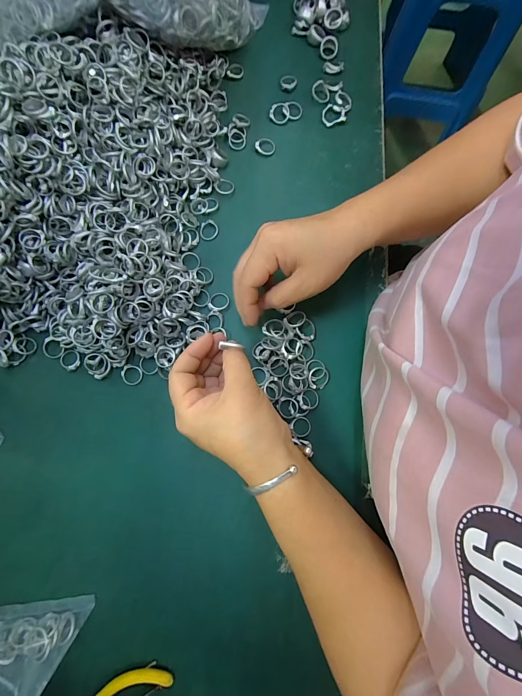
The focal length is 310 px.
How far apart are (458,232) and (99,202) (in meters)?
0.315

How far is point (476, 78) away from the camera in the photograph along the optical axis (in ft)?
3.000

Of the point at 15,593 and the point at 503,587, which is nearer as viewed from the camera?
the point at 503,587

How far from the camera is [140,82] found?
1.010ft

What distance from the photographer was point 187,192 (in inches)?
13.70

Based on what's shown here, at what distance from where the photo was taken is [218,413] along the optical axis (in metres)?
0.216

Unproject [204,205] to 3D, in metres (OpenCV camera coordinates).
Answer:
(-0.063, -0.158, 0.347)

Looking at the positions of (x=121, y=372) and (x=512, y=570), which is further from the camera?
(x=121, y=372)

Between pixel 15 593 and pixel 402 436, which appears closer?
pixel 402 436

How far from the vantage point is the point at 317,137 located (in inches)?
14.36

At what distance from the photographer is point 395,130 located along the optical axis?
1.071 meters

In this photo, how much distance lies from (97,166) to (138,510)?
333 millimetres

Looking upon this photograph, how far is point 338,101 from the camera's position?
1.187 feet

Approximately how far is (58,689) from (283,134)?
588 mm

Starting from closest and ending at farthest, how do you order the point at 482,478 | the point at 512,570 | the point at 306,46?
1. the point at 512,570
2. the point at 482,478
3. the point at 306,46

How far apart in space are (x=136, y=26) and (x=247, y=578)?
53.6cm

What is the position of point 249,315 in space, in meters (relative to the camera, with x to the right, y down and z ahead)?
(-0.010, -0.029, 0.274)

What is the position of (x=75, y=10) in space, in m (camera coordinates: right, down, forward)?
(-0.170, -0.308, 0.285)

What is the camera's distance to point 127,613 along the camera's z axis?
0.279 meters

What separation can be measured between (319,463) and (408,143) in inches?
48.68

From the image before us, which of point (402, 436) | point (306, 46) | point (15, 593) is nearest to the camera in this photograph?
point (402, 436)

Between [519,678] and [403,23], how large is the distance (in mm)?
1211

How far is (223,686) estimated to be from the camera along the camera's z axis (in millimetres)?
263
